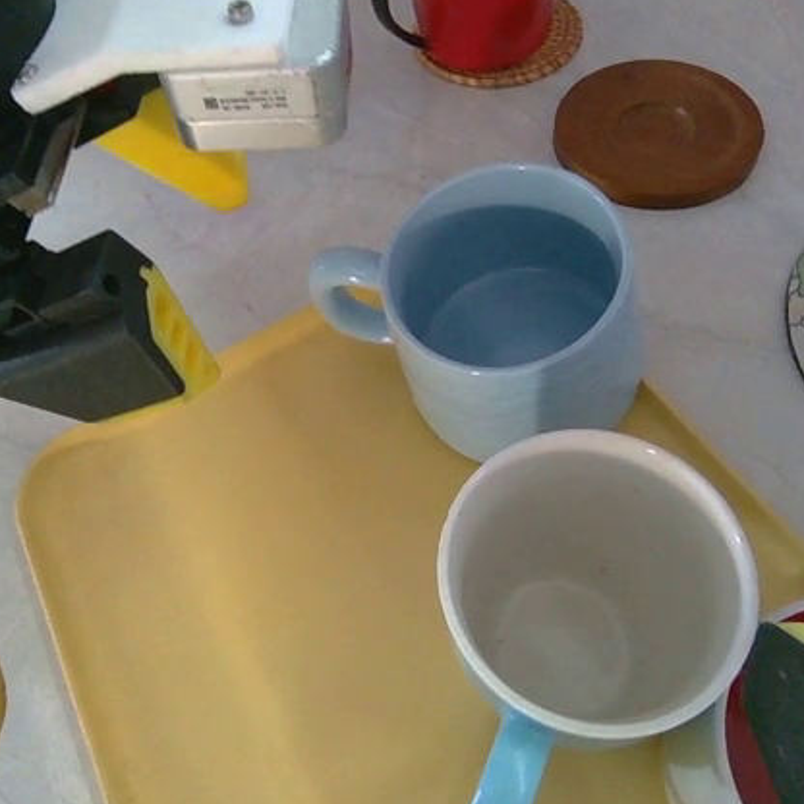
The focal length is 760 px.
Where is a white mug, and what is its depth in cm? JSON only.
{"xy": [598, 584], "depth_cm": 28.7}
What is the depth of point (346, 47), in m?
0.182
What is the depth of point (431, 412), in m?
0.310
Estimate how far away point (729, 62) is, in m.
0.449
